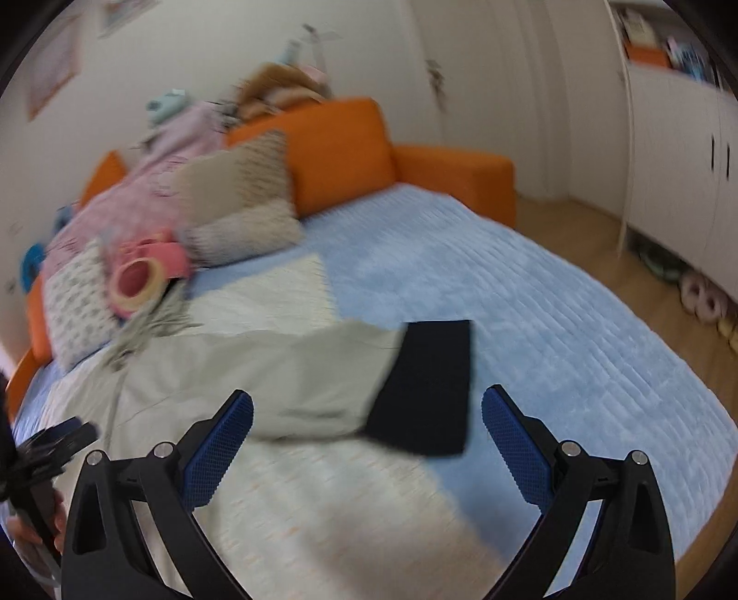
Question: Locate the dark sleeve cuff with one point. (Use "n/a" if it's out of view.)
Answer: (427, 385)

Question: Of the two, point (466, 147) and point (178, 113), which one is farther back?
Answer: point (466, 147)

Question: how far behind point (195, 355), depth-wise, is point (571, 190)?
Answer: 47.5 inches

